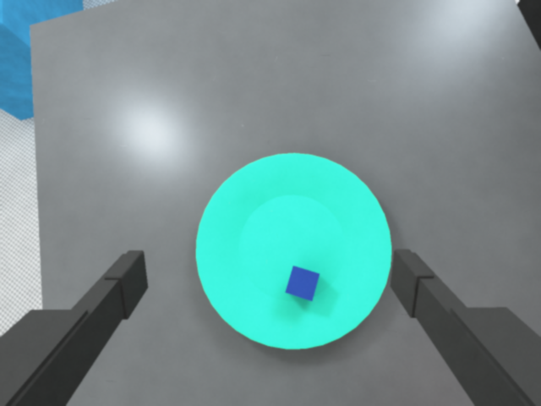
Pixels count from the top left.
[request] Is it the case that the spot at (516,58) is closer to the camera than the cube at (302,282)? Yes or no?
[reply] No
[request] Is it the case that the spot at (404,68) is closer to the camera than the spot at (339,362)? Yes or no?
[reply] No
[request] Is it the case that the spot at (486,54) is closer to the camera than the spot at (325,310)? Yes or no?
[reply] No
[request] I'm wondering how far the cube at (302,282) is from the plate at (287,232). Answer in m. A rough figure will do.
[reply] Roughly 0.06 m
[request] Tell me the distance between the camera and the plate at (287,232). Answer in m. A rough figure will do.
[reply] Roughly 0.34 m
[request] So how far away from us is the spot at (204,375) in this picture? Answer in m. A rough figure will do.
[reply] Roughly 0.32 m
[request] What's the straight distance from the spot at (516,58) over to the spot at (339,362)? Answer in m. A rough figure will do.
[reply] Roughly 0.36 m
